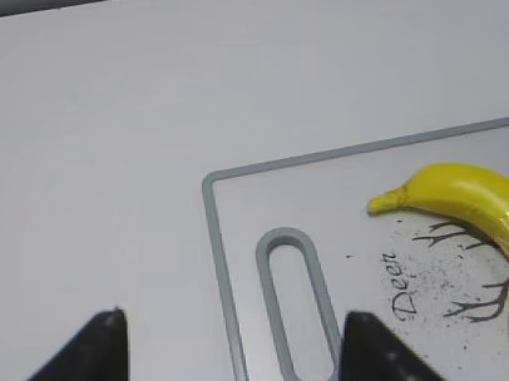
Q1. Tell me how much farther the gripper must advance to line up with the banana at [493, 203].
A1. around 25.8 cm

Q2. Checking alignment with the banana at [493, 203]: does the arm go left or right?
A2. right

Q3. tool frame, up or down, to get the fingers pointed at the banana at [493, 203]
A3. down

